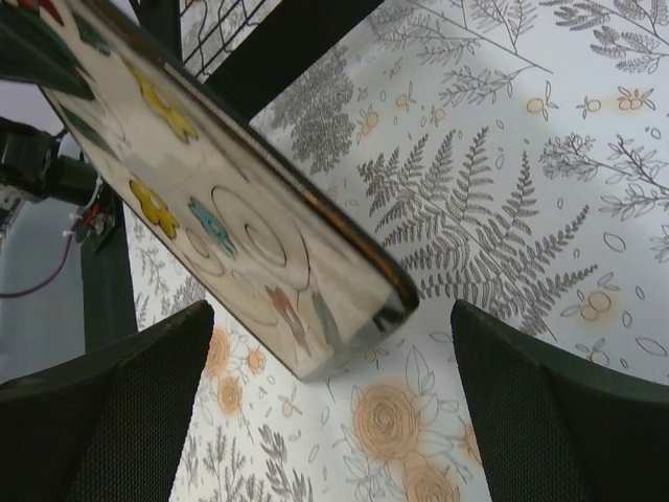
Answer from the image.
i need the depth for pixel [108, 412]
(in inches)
3.2 in
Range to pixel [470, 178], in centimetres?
22.9 cm
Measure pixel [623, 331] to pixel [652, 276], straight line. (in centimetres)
2.5 cm
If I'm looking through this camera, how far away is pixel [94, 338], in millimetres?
499 mm
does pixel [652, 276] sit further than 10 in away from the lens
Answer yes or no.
no
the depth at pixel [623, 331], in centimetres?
16.9 cm
